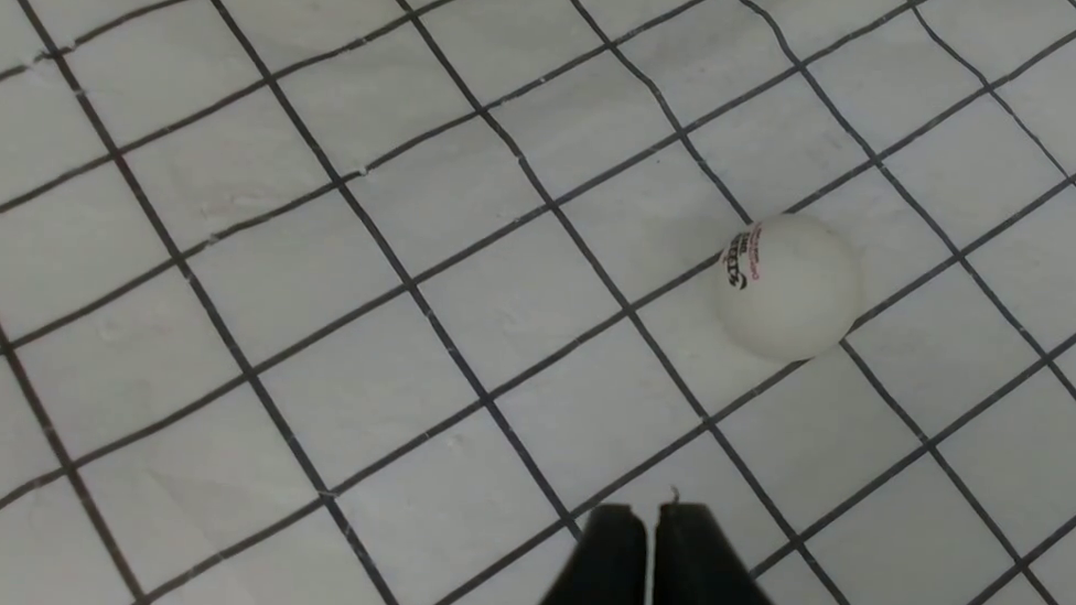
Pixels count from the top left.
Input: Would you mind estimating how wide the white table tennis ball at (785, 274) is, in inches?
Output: 1.5 inches
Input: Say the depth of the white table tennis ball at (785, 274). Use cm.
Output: 25.5 centimetres
